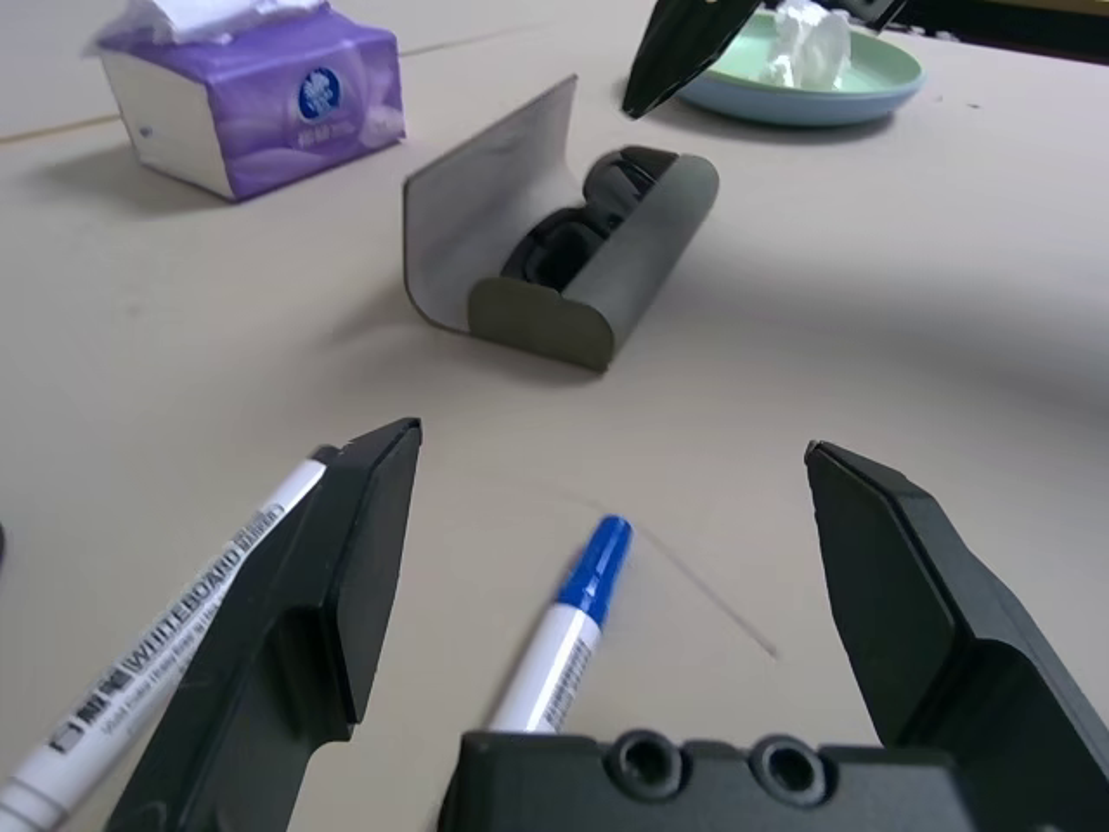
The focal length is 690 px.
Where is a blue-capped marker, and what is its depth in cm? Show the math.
Position in the image: (569, 633)
Edges: (542, 617), (597, 643)
Size in pixels = sqrt((597 - 542)**2 + (643 - 617)**2) = 61 px
Real size ~ 1.4 cm
Distance from the camera = focal length * real size / size in pixels = 690 * 1.4 / 61 = 15.8 cm
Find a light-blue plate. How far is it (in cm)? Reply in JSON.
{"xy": [808, 108], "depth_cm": 42.1}
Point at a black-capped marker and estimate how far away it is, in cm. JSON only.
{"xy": [167, 650], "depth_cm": 15.0}
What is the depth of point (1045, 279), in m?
0.298
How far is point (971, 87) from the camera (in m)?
0.512
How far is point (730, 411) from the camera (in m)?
0.231
